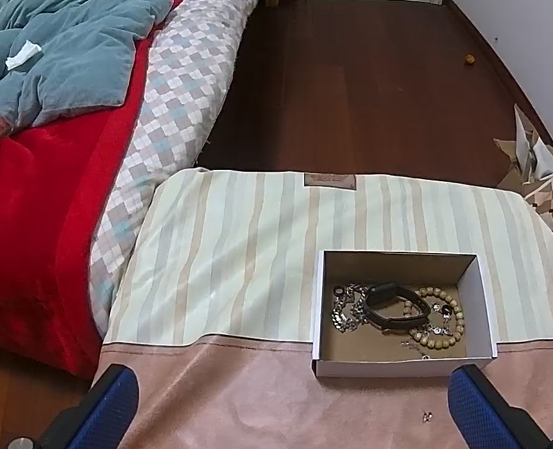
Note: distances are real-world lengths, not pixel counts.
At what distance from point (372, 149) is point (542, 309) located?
0.90 metres

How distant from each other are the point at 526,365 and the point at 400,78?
4.517ft

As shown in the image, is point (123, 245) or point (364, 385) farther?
point (123, 245)

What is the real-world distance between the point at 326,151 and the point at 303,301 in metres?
0.87

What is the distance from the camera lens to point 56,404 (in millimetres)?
792

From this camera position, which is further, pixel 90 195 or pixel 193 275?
pixel 90 195

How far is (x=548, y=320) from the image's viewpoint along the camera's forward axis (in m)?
0.38

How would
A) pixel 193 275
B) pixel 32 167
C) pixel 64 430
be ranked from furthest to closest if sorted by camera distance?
pixel 32 167, pixel 193 275, pixel 64 430

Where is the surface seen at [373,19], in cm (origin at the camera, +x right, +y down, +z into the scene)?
(52.0, -114.8, 184.3)

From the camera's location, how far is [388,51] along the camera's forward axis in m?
1.61

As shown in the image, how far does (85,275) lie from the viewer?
1.485ft

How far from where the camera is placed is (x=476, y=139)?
122.4 centimetres

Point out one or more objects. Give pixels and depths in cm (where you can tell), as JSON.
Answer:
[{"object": "tan bead bracelet", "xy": [440, 316]}, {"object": "open white box", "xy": [406, 369], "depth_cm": 33.7}, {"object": "tangled silver chain", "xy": [346, 310]}, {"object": "black band", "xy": [397, 307]}]

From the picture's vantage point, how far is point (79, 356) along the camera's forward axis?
53.5 cm

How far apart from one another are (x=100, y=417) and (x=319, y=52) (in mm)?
1783

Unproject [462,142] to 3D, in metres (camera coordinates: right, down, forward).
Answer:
(0.655, -0.304, 1.219)

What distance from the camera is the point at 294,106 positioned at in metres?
1.38

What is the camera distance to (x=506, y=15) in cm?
127.7
